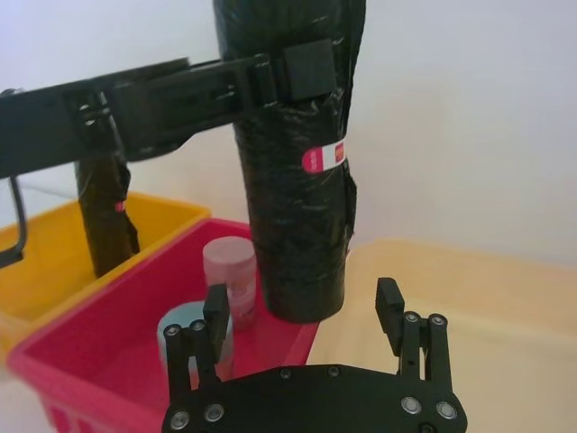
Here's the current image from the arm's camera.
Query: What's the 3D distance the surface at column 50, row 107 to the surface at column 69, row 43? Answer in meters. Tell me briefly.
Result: Straight-line distance, the surface at column 50, row 107 to the surface at column 69, row 43: 0.491 m.
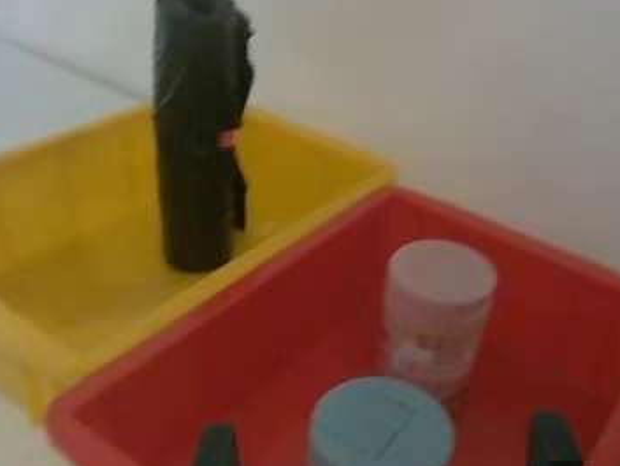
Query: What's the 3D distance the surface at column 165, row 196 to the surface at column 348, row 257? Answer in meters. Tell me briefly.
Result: Straight-line distance, the surface at column 165, row 196 to the surface at column 348, row 257: 0.115 m.
